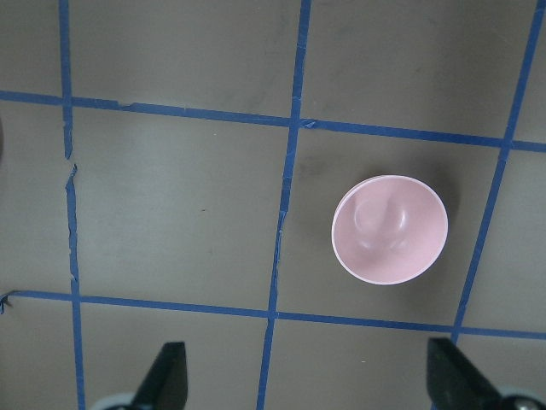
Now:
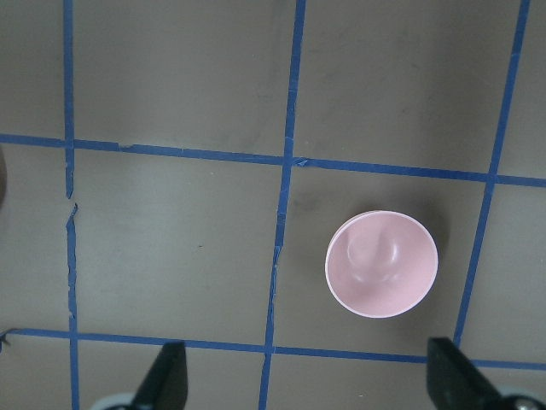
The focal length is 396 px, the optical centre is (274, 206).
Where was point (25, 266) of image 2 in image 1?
[25, 228]
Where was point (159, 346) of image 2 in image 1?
[162, 310]
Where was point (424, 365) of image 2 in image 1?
[427, 332]
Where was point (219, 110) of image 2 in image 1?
[223, 67]
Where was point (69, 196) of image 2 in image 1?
[68, 157]
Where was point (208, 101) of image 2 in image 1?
[212, 57]
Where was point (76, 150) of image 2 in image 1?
[74, 108]
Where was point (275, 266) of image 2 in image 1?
[280, 231]
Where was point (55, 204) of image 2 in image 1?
[53, 165]
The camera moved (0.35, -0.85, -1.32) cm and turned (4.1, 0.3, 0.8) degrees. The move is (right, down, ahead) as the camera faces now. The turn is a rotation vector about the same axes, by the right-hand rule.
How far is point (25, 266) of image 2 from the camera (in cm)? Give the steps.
Same point in image 1: (25, 228)
Lens distortion: small
Without the rotation = (25, 228) rotated by (-4.1, -0.3, -0.8) degrees = (21, 260)
Disparity in y = 260 - 266 = -6 px, too small to triangulate
Depth: about 46.9 cm
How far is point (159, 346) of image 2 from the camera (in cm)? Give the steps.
Same point in image 1: (162, 310)
Lens distortion: small
Without the rotation = (162, 310) rotated by (-4.1, -0.3, -0.8) degrees = (159, 343)
Disparity in y = 343 - 346 = -3 px, too small to triangulate
Depth: about 49.5 cm
